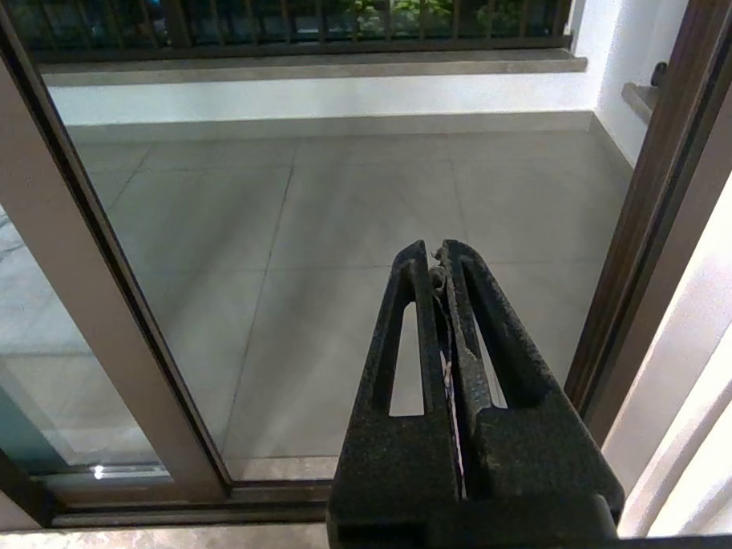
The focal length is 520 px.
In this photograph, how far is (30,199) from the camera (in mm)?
540

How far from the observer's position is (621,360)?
63.5 cm

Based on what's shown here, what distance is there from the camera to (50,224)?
0.562 metres

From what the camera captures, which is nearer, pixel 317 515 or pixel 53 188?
pixel 53 188

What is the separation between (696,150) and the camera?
440 millimetres

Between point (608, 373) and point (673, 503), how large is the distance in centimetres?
17.2

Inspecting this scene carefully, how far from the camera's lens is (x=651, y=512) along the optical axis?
2.176ft

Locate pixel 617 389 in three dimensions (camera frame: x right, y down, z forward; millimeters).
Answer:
(335, 153, 663)

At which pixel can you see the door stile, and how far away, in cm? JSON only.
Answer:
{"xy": [39, 222], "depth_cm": 55.9}

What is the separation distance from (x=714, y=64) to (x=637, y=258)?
0.218 m

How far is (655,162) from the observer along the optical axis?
0.497m

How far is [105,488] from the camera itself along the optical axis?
3.344ft

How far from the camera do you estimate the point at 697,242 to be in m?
0.464

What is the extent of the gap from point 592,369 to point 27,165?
72.0 cm

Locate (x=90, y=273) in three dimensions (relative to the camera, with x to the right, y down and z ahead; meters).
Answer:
(-0.316, -0.001, 0.608)

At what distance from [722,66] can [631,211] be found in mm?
184

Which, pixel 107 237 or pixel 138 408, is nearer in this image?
pixel 107 237

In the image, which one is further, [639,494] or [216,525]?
[216,525]
